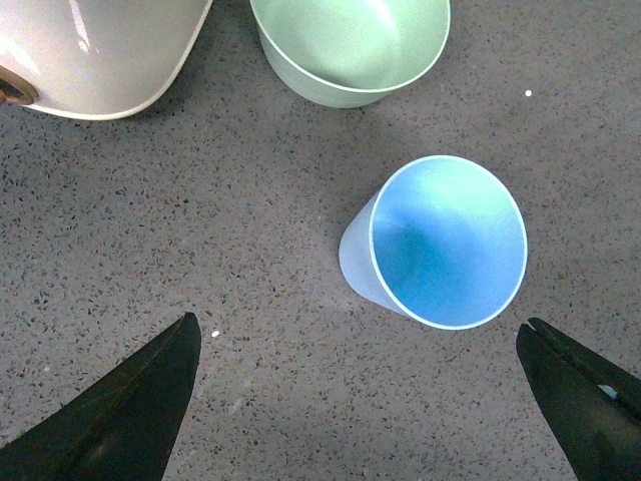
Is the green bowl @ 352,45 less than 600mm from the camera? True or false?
true

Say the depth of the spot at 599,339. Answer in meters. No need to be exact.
It's roughly 0.28m from the lens.

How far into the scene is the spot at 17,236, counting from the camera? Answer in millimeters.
205mm from the camera.

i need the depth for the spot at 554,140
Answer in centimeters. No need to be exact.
Roughly 31cm.

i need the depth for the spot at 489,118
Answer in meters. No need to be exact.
Looks like 0.29m.

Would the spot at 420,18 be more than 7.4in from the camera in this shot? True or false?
true

